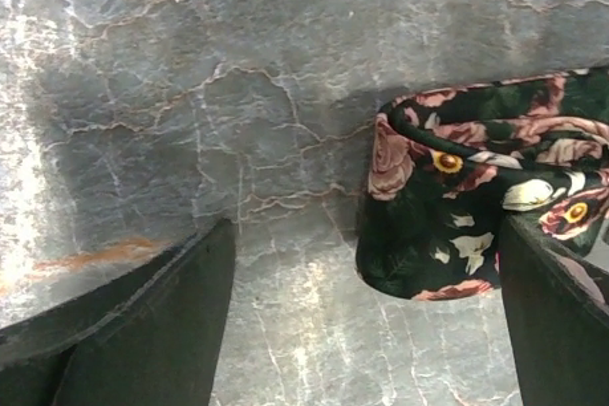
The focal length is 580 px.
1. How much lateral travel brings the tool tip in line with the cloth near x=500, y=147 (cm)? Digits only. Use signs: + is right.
3.5
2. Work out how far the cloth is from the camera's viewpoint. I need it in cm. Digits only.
14.7
